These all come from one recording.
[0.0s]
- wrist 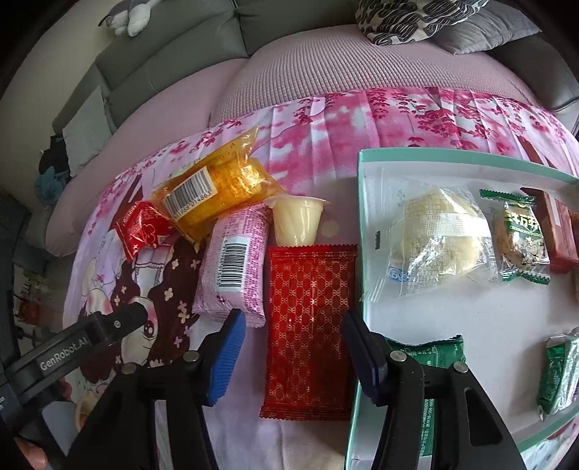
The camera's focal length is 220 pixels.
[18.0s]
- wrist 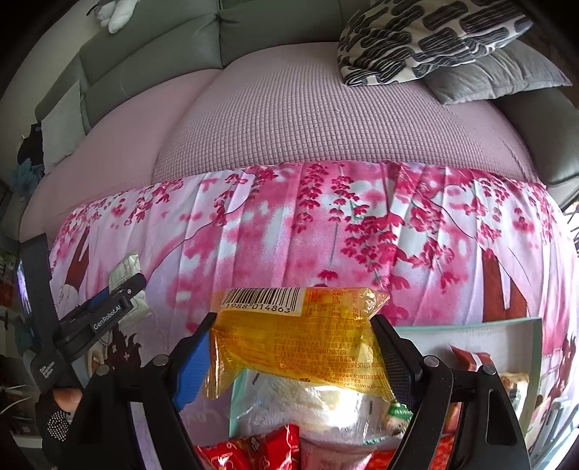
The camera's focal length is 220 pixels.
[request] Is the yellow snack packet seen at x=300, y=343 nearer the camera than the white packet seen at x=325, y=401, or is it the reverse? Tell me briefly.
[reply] The yellow snack packet sits closer.
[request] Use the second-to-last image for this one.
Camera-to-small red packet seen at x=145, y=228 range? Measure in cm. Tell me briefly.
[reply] Its depth is about 19.0 centimetres.
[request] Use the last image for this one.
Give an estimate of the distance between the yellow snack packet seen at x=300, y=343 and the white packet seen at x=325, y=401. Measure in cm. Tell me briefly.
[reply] 6.4 centimetres
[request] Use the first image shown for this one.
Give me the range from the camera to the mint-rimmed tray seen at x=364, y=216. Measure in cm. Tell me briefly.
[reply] 13.5 centimetres or so.
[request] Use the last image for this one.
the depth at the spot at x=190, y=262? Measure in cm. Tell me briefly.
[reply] It's 21.5 centimetres away.
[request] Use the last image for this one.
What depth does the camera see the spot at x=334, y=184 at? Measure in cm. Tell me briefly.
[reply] I'd estimate 22.6 centimetres.
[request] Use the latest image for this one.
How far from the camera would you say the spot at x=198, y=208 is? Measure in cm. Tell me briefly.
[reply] The depth is 24.1 centimetres.
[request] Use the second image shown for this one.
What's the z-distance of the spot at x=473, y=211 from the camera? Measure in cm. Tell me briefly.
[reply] The depth is 18.7 centimetres.
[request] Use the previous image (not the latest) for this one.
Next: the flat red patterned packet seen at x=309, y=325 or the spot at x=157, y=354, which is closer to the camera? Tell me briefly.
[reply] Going with the flat red patterned packet seen at x=309, y=325.
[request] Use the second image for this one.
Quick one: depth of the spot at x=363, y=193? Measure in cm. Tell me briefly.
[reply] The depth is 21.6 centimetres.
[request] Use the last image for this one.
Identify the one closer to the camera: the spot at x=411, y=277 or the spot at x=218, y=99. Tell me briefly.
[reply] It's the spot at x=411, y=277.
